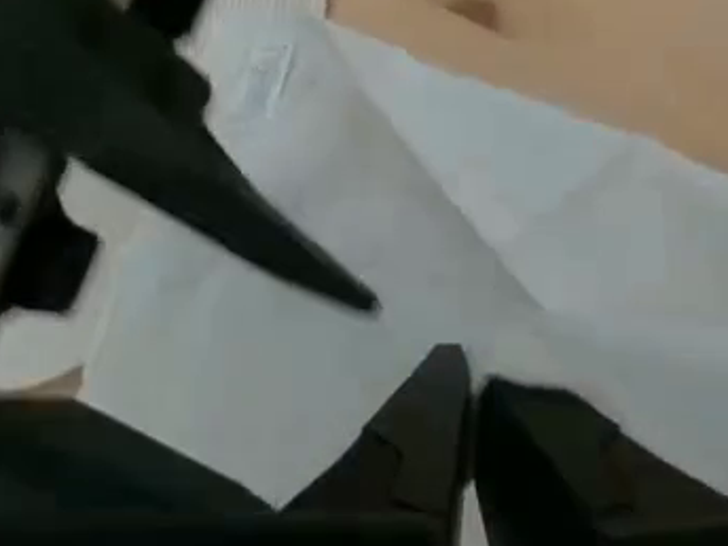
Given the point at (x=563, y=28) and the point at (x=119, y=13), return the one closer to the camera.
a. the point at (x=563, y=28) b. the point at (x=119, y=13)
Answer: b. the point at (x=119, y=13)
How far away from the viewer does the point at (x=409, y=348) sit?
a. 9.2 inches b. 18.9 inches
Answer: a. 9.2 inches
Work out how far the point at (x=193, y=20) is from the camera's viewpoint.
a. 1.1 inches b. 2.0 inches c. 3.6 inches d. 6.7 inches
Answer: d. 6.7 inches
